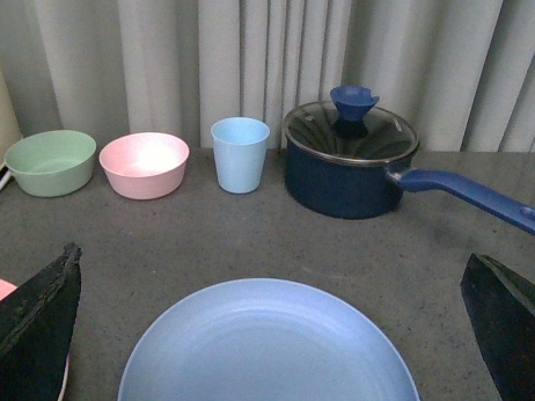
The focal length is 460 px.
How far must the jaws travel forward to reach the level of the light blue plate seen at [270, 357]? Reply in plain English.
That'd be 0.180 m.
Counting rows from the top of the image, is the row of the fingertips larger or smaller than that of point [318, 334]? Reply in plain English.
The row number is smaller for the fingertips.
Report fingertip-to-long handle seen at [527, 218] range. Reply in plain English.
The gap is 0.414 m.
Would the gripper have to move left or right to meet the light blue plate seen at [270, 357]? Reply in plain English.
Pretty sure it's right.
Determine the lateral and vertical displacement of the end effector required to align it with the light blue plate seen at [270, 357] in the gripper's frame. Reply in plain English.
The gripper should go 0.025 m right and 0.269 m down.
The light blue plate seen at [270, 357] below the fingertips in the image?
Yes.
